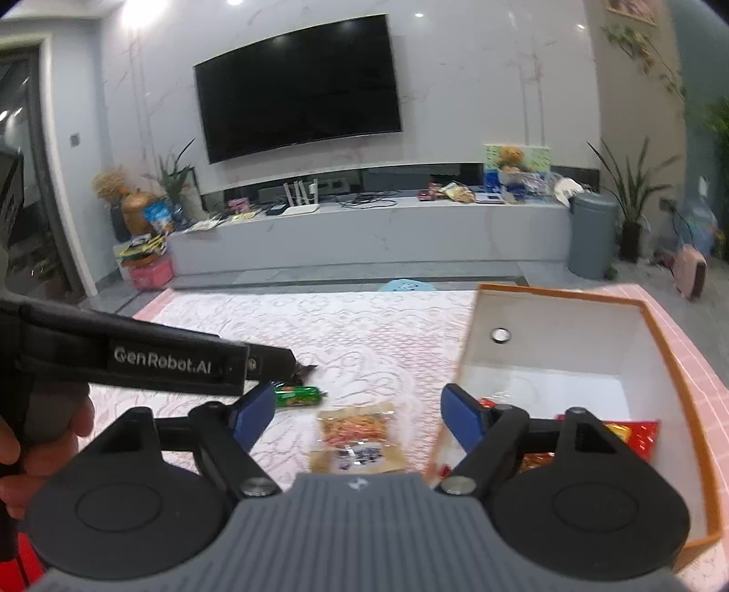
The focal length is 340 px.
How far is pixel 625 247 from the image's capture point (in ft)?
4.89

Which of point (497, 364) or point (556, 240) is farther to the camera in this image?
point (556, 240)

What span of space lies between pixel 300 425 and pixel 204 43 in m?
2.31

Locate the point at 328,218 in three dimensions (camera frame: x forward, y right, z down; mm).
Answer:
(1773, -182, -472)

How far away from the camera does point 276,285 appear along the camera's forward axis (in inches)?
70.77

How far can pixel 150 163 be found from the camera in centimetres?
199.0

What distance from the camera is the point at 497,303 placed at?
37.6cm

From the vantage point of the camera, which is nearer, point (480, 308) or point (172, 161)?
point (480, 308)

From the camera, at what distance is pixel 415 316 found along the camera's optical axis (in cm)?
56.4

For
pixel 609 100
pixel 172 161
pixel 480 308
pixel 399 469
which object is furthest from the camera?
pixel 172 161

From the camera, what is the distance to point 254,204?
2104 millimetres

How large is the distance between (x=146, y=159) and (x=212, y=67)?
892 millimetres

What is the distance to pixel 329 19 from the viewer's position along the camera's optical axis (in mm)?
1375

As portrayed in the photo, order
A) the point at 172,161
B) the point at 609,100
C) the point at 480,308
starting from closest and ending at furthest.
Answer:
the point at 480,308
the point at 609,100
the point at 172,161

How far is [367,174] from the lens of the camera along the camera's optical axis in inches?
74.74

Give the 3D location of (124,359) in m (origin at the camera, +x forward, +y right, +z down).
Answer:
(0.096, -0.082, 0.018)

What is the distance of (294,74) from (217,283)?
130.4 centimetres

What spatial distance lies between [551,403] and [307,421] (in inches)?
11.59

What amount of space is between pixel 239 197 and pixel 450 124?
4.614 feet

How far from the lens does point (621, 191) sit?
4.666 ft

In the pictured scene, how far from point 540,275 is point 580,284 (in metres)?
0.21

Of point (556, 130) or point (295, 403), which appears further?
point (556, 130)

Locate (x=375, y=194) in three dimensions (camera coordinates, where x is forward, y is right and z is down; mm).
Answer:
(1936, 75, -664)
